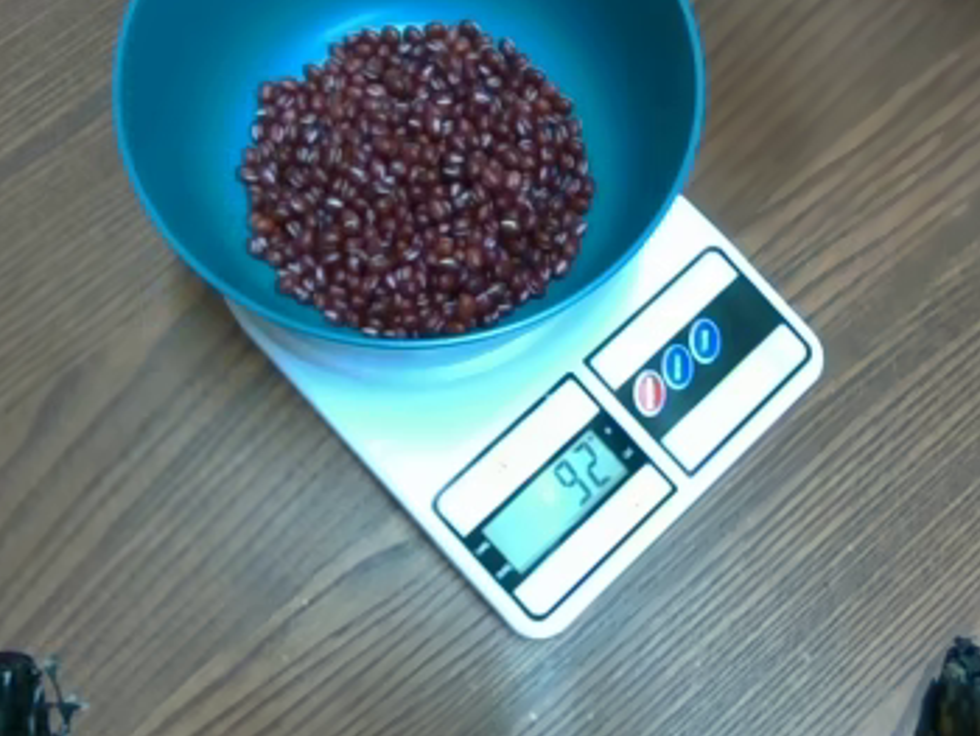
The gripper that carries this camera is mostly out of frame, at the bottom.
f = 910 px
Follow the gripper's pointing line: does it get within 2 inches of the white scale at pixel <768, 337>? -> No.
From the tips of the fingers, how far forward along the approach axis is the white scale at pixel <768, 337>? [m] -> 0.233 metres.
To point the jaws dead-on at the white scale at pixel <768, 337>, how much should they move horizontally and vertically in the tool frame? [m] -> 0.098 metres right, 0.057 metres down.
